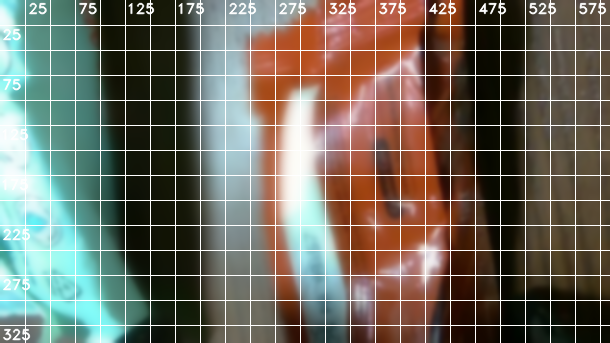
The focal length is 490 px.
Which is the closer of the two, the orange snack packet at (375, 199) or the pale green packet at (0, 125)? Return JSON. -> {"result": "orange snack packet"}
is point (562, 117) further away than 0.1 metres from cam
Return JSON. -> {"result": false}
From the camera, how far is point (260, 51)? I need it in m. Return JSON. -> {"result_m": 0.093}
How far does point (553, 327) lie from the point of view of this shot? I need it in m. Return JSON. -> {"result_m": 0.075}
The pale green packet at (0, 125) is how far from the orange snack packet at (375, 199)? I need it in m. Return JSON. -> {"result_m": 0.080}
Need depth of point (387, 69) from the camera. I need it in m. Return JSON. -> {"result_m": 0.074}
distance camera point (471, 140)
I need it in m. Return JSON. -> {"result_m": 0.079}
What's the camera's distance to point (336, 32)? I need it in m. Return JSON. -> {"result_m": 0.082}
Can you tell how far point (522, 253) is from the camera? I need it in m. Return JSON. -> {"result_m": 0.090}
